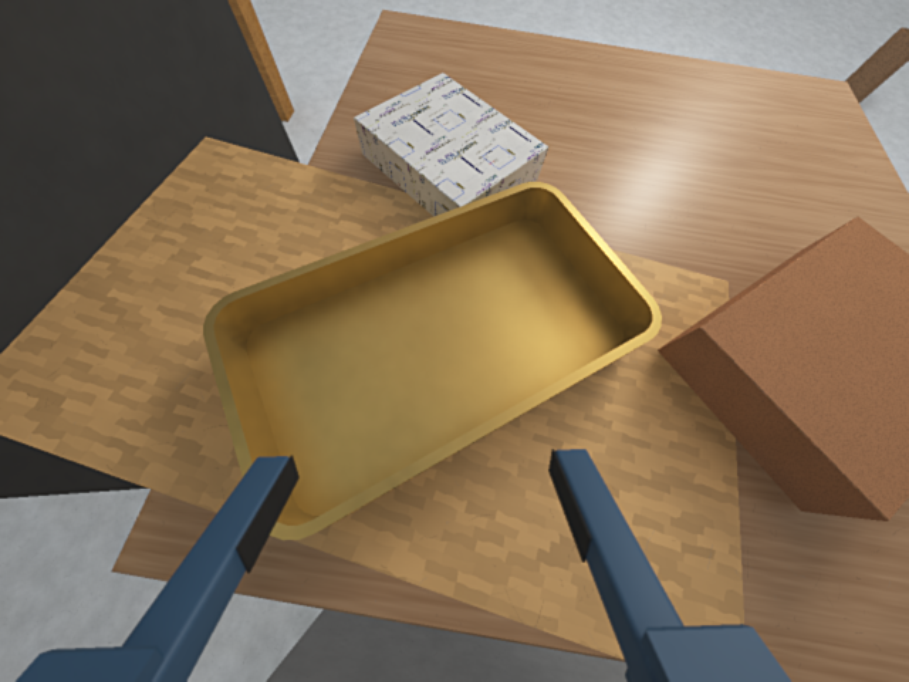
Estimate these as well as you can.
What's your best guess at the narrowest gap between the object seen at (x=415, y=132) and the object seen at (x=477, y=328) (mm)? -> 5
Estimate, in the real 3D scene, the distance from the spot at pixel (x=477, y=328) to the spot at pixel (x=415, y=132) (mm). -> 244
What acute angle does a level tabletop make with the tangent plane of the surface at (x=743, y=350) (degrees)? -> 0
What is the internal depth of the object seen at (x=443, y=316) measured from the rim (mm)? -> 46
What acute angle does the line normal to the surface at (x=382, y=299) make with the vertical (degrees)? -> 0
